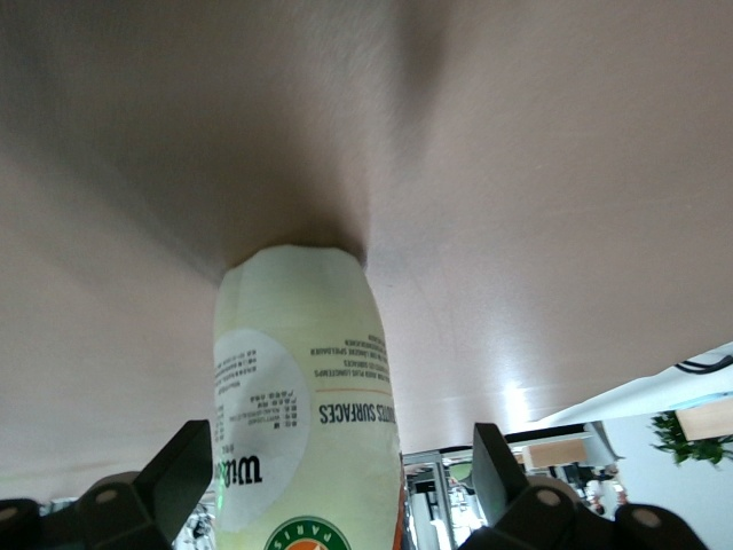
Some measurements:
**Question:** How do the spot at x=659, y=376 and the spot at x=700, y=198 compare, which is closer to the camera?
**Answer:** The spot at x=700, y=198

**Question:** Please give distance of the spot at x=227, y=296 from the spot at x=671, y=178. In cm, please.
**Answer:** 19.1 cm

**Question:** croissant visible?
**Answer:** Nope

